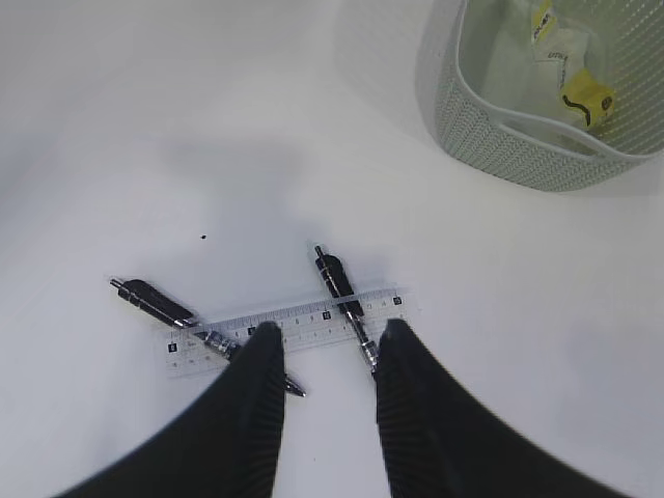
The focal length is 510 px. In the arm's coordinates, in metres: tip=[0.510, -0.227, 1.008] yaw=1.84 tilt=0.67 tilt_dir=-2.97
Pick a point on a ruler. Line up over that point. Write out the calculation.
Ruler: pixel (309, 326)
Spot straight below the gripper: (297, 346)
Offset right in the image: about 0.008 m
Offset up in the image: about 0.013 m
Image right, in the arm's axes = (cos(yaw), sin(yaw)) = (cos(1.84), sin(1.84)) = (-0.266, 0.964)
Image up, in the arm's axes = (-sin(yaw), cos(yaw)) = (-0.964, -0.266)
Move = offset right * image right + offset up * image up = 0.008 * (-0.266, 0.964) + 0.013 * (-0.964, -0.266) = (-0.015, 0.004) m
Target = tip + move = (0.510, -0.227) + (-0.015, 0.004) = (0.495, -0.223) m
Distance to move = sqrt((-0.015)^2 + 0.004^2) = 0.016 m
Lined up to begin with (within 0.02 m)? 0.016 < 0.02, so yes
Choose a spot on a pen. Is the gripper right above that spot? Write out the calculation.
Pen: pixel (137, 293)
Spot straight below the gripper: (297, 346)
Offset right in the image: about -0.104 m
Offset up in the image: about 0.035 m
Image right, in the arm's axes = (cos(yaw), sin(yaw)) = (cos(1.84), sin(1.84)) = (-0.266, 0.964)
Image up, in the arm's axes = (-sin(yaw), cos(yaw)) = (-0.964, -0.266)
Move = offset right * image right + offset up * image up = -0.104 * (-0.266, 0.964) + 0.035 * (-0.964, -0.266) = (-0.006, -0.110) m
Target = tip + move = (0.510, -0.227) + (-0.006, -0.110) = (0.504, -0.337) m
Distance to move = sqrt((-0.006)^2 + (-0.110)^2) = 0.110 m
Lined up (within 0.02 m)? 0.110 >= 0.02, so no
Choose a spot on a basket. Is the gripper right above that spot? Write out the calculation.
Basket: pixel (533, 150)
Spot straight below the gripper: (297, 346)
Offset right in the image: about 0.150 m
Offset up in the image: about 0.122 m
Image right, in the arm's axes = (cos(yaw), sin(yaw)) = (cos(1.84), sin(1.84)) = (-0.266, 0.964)
Image up, in the arm's axes = (-sin(yaw), cos(yaw)) = (-0.964, -0.266)
Move = offset right * image right + offset up * image up = 0.150 * (-0.266, 0.964) + 0.122 * (-0.964, -0.266) = (-0.158, 0.112) m
Target = tip + move = (0.510, -0.227) + (-0.158, 0.112) = (0.352, -0.115) m
Distance to move = sqrt((-0.158)^2 + 0.112^2) = 0.194 m
Lined up (within 0.02 m)? 0.194 >= 0.02, so no
